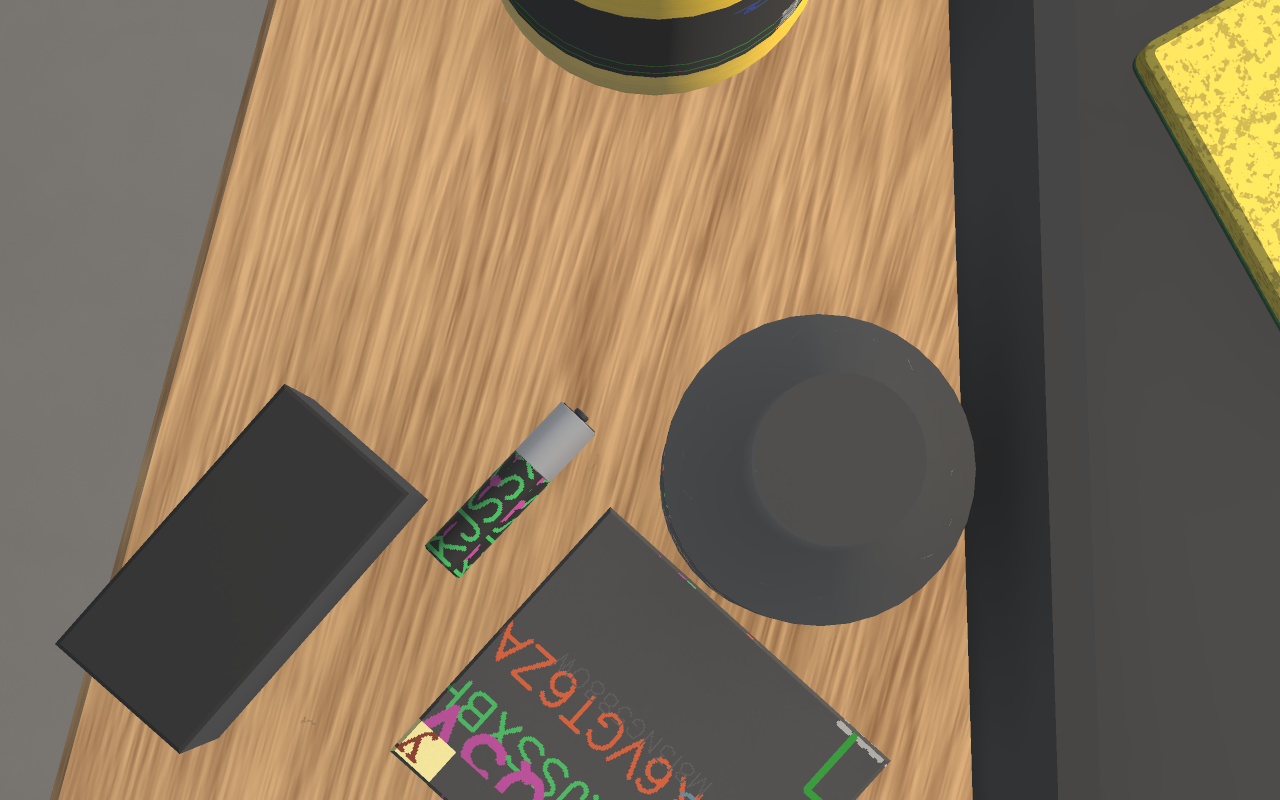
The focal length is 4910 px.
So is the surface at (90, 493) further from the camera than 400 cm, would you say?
no
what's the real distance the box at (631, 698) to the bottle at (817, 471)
~21.3 cm
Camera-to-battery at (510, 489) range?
~107.0 cm
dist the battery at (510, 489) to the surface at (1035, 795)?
~19.9 cm
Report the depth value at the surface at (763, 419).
~85.3 cm
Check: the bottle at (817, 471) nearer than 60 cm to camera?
no
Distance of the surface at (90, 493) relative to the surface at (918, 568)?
~101.6 cm
